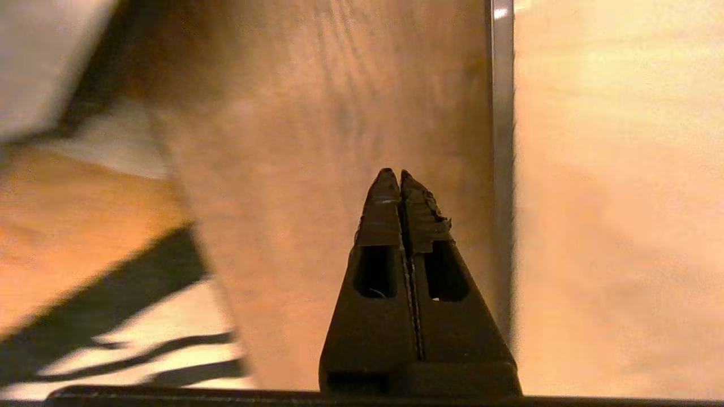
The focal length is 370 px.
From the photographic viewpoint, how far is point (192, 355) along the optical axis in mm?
564

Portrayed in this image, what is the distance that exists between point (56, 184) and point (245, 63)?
0.285 meters

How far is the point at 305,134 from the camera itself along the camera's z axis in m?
0.476

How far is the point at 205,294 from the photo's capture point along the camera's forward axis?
1.761 feet

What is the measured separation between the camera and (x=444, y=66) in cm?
46.2

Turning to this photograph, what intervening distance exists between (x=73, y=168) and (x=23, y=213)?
9.0 cm

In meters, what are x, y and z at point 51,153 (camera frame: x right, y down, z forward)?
(-0.382, -0.061, 0.442)

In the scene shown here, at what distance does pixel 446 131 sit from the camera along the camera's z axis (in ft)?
1.621

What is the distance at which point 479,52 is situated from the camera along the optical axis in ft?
1.511

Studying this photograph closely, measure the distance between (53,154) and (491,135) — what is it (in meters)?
0.559

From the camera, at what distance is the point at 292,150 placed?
481mm

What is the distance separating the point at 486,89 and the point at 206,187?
392 millimetres

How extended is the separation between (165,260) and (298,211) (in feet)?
0.654

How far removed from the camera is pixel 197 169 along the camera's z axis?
18.72 inches

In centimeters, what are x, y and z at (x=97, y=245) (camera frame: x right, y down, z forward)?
(-35.9, 5.6, 48.7)

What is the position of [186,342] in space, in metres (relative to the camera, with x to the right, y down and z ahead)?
(-0.271, 0.213, 0.556)

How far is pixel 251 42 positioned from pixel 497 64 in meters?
0.303

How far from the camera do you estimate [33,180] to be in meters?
0.448
